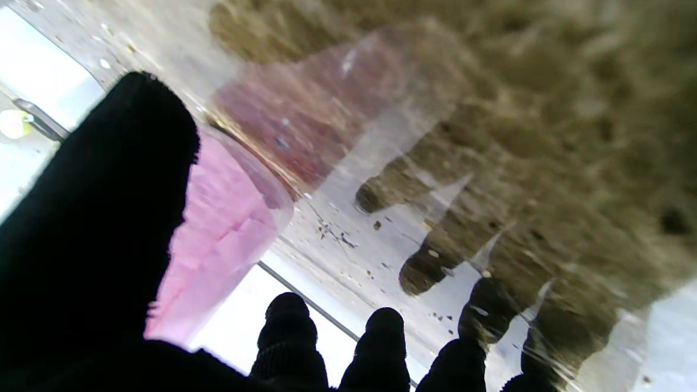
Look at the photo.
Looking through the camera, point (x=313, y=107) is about 2.8 inches away.
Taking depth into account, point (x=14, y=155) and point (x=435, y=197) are 24.9 inches apart.
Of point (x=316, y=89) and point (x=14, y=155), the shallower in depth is point (x=316, y=89).
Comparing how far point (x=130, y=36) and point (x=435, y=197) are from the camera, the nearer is point (x=435, y=197).
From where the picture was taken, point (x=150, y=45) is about 4.0 inches away.
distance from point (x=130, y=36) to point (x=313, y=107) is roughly 3.1 inches
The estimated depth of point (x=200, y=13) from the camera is 2.7 inches.
